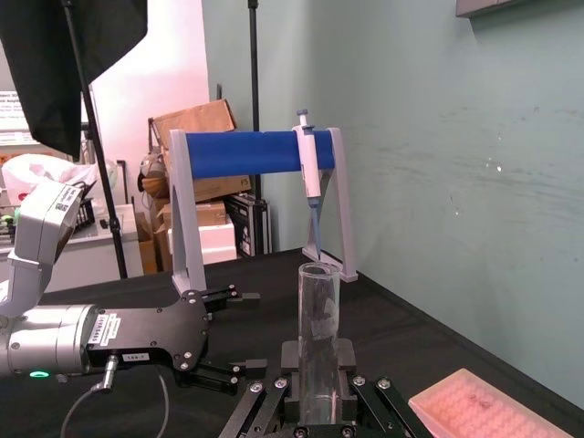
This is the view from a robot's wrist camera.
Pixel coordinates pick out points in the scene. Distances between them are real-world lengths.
spatial distance the spot at pixel [434, 314] to the spot at pixel [109, 46] = 1162 mm
the spot at pixel [373, 102] camera distance = 1011 mm
the spot at pixel [427, 424] range from camera = 301 mm
the spot at pixel [373, 102]–the spot at pixel [70, 26] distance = 801 mm
the spot at pixel [557, 304] vs the spot at pixel [70, 26] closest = the spot at pixel [557, 304]
